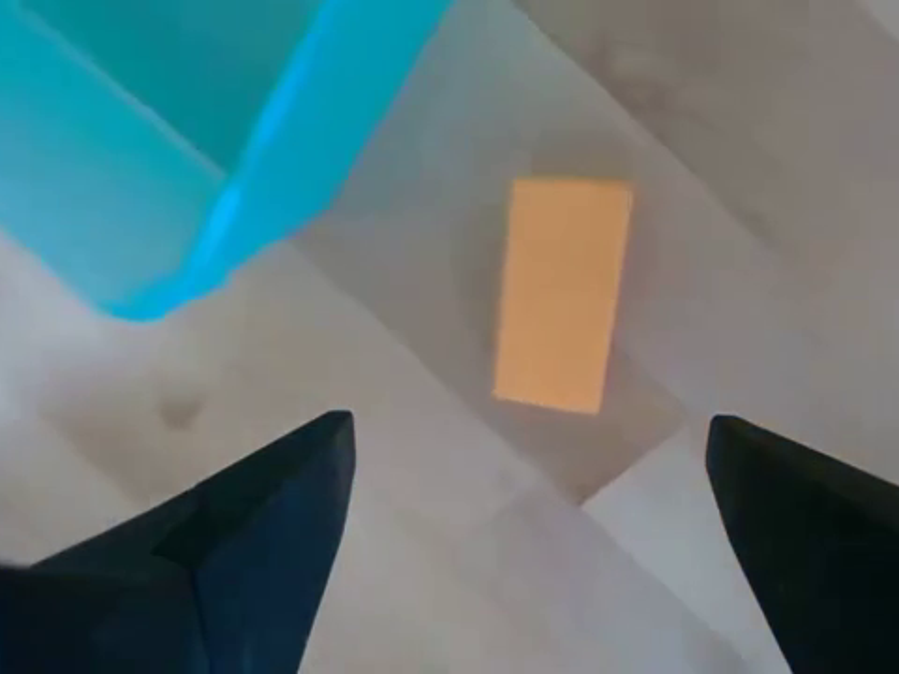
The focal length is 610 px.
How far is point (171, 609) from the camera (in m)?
0.056
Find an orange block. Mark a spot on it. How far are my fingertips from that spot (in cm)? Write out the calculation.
Where the fingertips would meet: pixel (536, 436), depth ≈ 10.9 cm
Orange block: pixel (564, 293), depth ≈ 16.1 cm
Ahead = object depth − fingertip depth = 16.1 − 10.9 = 5.2 cm
Right of the fingertips ≈ 1.2 cm
Down from the fingertips ≈ -2.9 cm
Distance = √(ahead² + right² + down²) = √(5.2² + 1.2² + (-2.9)²) = 6.1 cm
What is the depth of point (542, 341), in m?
0.167
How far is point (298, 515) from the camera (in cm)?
8.1
